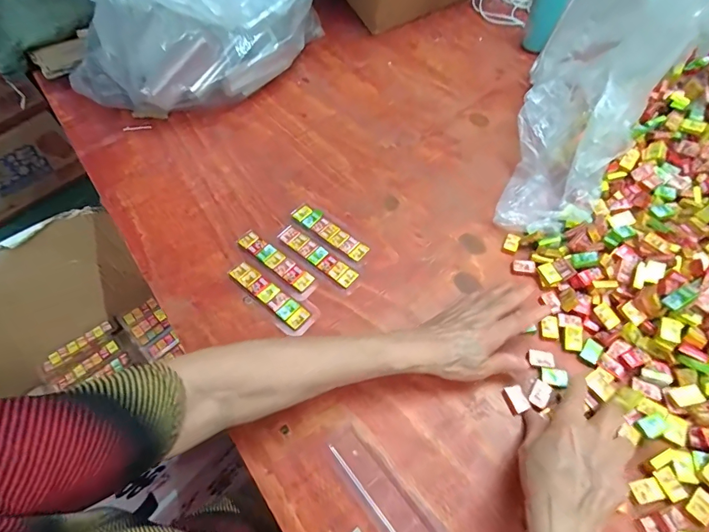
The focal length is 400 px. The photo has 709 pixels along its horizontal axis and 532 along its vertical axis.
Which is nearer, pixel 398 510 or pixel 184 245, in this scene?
pixel 398 510

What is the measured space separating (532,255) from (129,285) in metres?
0.743

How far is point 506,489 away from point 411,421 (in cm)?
10.0

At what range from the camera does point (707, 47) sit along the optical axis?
599mm

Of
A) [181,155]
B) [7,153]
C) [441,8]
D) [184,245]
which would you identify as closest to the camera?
[184,245]

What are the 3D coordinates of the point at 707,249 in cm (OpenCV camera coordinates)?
(41.2, -2.0, 47.4)

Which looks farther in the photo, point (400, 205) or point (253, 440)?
point (400, 205)

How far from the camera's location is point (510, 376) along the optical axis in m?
0.421

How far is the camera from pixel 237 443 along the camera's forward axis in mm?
393

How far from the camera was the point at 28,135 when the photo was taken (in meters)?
1.365

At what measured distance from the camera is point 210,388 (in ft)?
1.023

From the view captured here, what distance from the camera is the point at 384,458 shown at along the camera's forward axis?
1.256 ft

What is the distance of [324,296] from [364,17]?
23.50 inches

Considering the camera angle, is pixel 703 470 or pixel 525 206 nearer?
pixel 703 470

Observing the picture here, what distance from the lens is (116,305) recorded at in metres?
0.808

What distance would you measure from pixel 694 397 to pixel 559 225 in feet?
0.729

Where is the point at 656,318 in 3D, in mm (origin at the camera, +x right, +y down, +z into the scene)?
(321, 56, 430)

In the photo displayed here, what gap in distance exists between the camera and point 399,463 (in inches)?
15.04

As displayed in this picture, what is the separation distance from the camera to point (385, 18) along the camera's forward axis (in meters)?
0.784

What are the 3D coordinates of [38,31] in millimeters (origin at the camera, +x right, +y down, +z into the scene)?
(-711, -526, 869)

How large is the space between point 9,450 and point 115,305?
697mm

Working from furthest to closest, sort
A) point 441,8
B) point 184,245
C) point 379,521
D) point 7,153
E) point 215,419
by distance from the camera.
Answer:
point 7,153, point 441,8, point 184,245, point 379,521, point 215,419

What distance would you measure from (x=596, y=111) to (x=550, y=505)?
0.446 m
